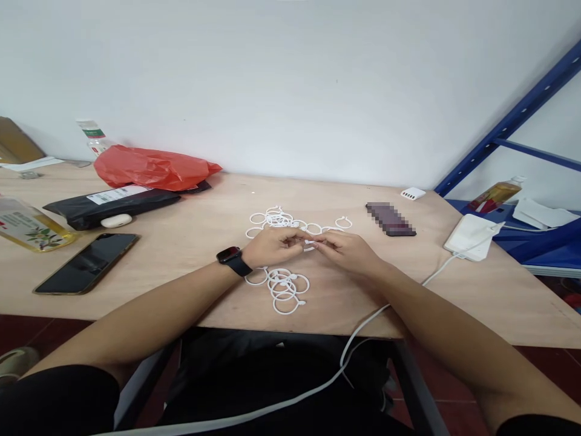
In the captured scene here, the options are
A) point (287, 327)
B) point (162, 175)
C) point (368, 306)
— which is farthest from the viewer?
point (162, 175)

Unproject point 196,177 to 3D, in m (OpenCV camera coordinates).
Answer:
(-0.272, -0.157, 0.544)

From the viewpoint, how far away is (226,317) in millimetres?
299

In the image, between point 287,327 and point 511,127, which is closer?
point 287,327

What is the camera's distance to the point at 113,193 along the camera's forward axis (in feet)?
1.644

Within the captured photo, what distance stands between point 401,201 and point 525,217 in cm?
50.7

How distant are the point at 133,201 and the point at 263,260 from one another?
15.87 inches

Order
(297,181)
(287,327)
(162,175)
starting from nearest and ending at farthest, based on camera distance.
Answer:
(287,327), (162,175), (297,181)

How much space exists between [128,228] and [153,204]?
0.309 feet

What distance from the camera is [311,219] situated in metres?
0.512

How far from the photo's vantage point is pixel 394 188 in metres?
0.720

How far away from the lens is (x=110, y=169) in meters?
0.501

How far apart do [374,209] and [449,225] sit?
0.214 meters

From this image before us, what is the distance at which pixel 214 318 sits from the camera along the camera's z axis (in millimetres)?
300

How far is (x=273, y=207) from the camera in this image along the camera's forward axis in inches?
21.09

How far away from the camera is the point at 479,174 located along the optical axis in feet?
2.360

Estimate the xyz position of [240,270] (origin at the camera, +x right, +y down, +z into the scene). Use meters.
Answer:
(-0.081, 0.113, 0.310)

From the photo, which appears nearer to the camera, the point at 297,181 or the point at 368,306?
the point at 368,306

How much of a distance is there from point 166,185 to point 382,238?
23.89 inches

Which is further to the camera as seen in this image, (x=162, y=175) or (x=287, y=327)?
(x=162, y=175)

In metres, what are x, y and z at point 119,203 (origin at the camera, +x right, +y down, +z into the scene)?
(-0.412, -0.047, 0.457)

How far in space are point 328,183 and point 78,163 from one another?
3.063 feet

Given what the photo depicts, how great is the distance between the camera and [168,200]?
510 mm
